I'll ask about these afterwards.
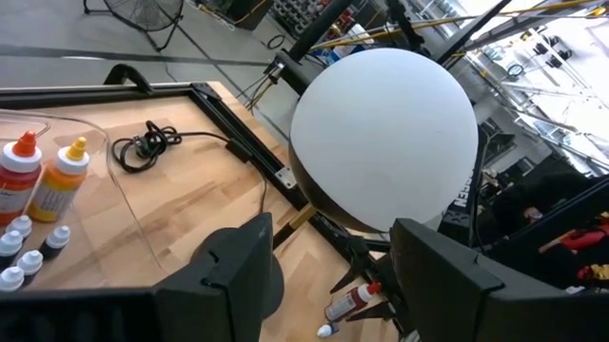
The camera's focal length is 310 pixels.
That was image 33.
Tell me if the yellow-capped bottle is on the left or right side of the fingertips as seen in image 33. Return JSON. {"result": "left"}
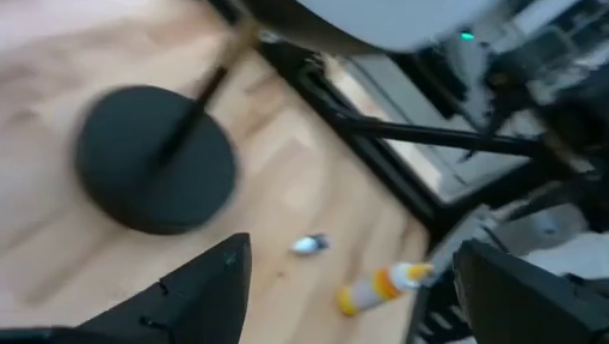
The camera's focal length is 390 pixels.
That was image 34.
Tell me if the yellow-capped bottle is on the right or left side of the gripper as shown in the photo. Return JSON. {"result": "right"}
